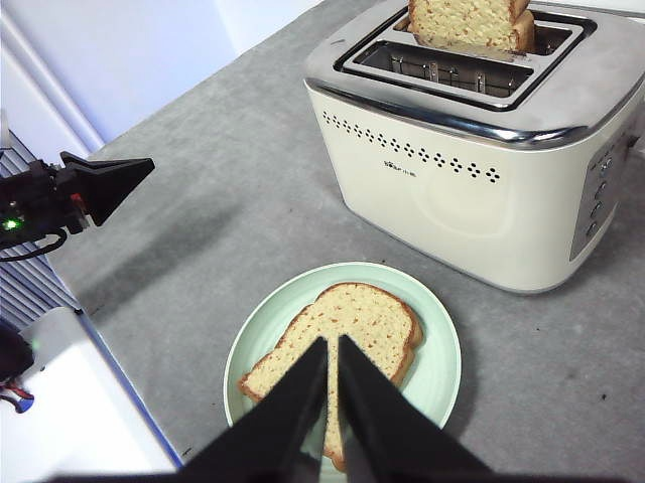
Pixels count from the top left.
**Pixel (331, 77) vs pixel (285, 443), which is nearer the lens?**
Closer: pixel (285, 443)

**Tell me the distance from the camera to pixel (471, 47). Answer in centimeters.**
That's 35.4 cm.

**Of pixel (556, 415) and pixel (392, 199), which one is farther from the camera?**
I'd go with pixel (392, 199).

**How much distance lies between pixel (556, 415) and pixel (331, 77), point to point (centimeters)?**
Around 31.0 cm.

**Please give distance of pixel (553, 86) from pixel (471, 47). Answer in centimeters.**
Around 9.0 cm.

**How far away does pixel (625, 117) sit from the point where this was shot (centimeters)?**
28.7 cm, roughly.

**Camera-to-pixel (553, 86) range (centimeters)?**
About 28.8 cm from the camera.

